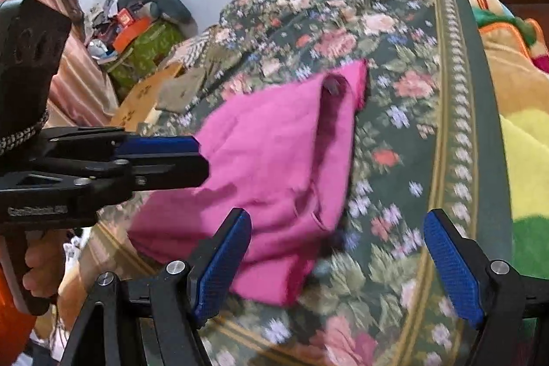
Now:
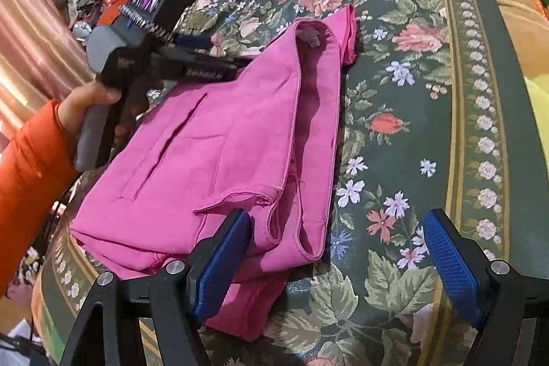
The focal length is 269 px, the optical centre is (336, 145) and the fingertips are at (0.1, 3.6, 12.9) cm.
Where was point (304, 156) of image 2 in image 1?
[322, 177]
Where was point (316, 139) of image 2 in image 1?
[333, 166]
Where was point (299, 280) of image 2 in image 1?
[321, 265]
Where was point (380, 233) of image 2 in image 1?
[380, 233]
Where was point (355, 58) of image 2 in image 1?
[364, 104]
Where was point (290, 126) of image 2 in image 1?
[310, 152]
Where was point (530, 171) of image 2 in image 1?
[495, 189]
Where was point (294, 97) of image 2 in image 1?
[312, 130]
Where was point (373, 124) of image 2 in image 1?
[376, 157]
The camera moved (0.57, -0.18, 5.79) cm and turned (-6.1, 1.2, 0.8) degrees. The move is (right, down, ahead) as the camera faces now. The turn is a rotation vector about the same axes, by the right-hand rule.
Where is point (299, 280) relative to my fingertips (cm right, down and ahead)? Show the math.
Same point in image 1: (321, 265)
Lens distortion: significant, but it mostly cancels in the depth
With the camera's turn undone = (321, 265) rotated by (6.1, -1.2, -0.8) degrees = (317, 232)
Disparity in y = 232 - 280 = -48 px
Pixels from centre = 232 - 145 = 87 px
Depth = (focal length · move down - pixels from centre · move ahead) / disparity = (269 · (-0.18) - 87 · 5.79) / (-48) = (-48.42 - 503.73) / (-48) = -552.15 / (-48) = 11.5 cm
Right of the camera ≈ -1.8 cm
Down from the camera ≈ 6.4 cm
Offset = (right, down, depth) - fingertips = (-1.8, 6.4, 11.5) - (0.1, 3.6, 12.9) = (-1.9, 2.8, -1.4) cm
Between the fingers? no
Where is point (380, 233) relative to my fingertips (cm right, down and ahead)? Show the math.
Same point in image 1: (380, 233)
Lens distortion: small
With the camera's turn undone = (380, 233) rotated by (6.1, -1.2, -0.8) degrees = (374, 201)
Disparity in y = 201 - 233 = -32 px
Pixels from centre = 201 - 145 = 56 px
Depth = (focal length · move down - pixels from centre · move ahead) / disparity = (269 · (-0.18) - 56 · 5.79) / (-32) = (-48.42 - 324.24) / (-32) = -372.66 / (-32) = 11.6 cm
Right of the camera ≈ 2.0 cm
Down from the camera ≈ 4.0 cm
Offset = (right, down, depth) - fingertips = (2.0, 4.0, 11.6) - (0.1, 3.6, 12.9) = (1.9, 0.4, -1.3) cm
Between the fingers? yes
